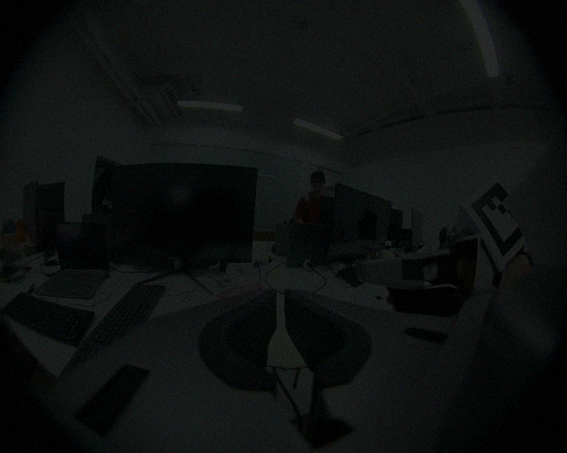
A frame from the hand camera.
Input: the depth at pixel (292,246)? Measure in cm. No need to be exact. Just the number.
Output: 73
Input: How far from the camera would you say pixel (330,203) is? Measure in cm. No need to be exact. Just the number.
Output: 108
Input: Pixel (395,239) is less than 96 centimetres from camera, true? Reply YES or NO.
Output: NO
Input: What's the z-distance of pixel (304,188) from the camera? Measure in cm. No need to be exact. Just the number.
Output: 373
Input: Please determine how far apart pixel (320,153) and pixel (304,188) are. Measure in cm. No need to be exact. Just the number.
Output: 132
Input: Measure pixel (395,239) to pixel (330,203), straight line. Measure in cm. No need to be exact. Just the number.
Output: 97
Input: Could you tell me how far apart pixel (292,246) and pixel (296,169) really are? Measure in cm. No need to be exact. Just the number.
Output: 333
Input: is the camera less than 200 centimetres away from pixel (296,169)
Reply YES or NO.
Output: NO
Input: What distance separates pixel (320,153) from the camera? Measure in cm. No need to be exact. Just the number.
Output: 383
